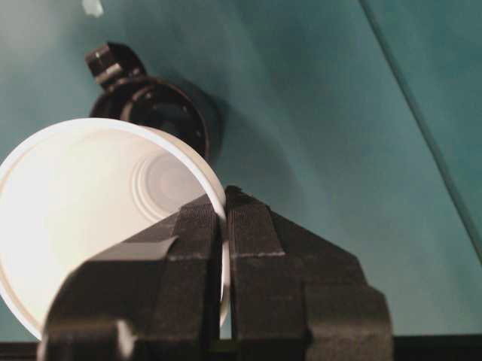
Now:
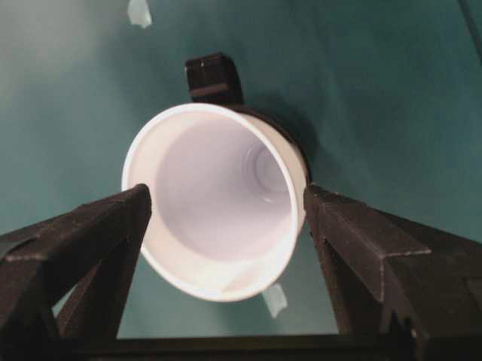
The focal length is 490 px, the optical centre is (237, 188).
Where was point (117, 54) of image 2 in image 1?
[76, 40]
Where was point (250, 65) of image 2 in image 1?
[186, 41]
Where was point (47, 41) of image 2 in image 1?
[16, 33]
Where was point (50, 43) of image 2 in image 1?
[19, 35]
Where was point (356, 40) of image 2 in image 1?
[270, 15]
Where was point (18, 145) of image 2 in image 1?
[1, 123]
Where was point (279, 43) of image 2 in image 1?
[208, 22]
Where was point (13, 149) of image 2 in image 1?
out of view
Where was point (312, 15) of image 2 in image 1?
out of view
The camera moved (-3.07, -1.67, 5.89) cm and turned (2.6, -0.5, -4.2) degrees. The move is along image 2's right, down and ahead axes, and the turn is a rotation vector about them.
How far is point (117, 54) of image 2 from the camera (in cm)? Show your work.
Same point in image 1: (76, 40)
Lens distortion: small
Without the rotation = (76, 40) rotated by (-2.6, 0.5, 4.2) degrees = (93, 53)
Shift in x = 93 - 117 = -24 px
Pixels from centre = 93 - 237 = -144 px
Depth = (focal length * move right - pixels from centre * move ahead) / shift = (490 * (-3.07) - (-144) * 5.89) / (-24) = (-1504.3 - (-848.16)) / (-24) = -656.14 / (-24) = 27.3 cm
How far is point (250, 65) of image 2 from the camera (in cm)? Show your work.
Same point in image 1: (186, 41)
Lens distortion: small
Without the rotation = (186, 41) rotated by (-2.6, 0.5, 4.2) degrees = (201, 62)
Shift in x = 201 - 250 = -49 px
Pixels from centre = 201 - 237 = -36 px
Depth = (focal length * move right - pixels from centre * move ahead) / shift = (490 * (-3.07) - (-36) * 5.89) / (-49) = (-1504.3 - (-212.04)) / (-49) = -1292.26 / (-49) = 26.4 cm
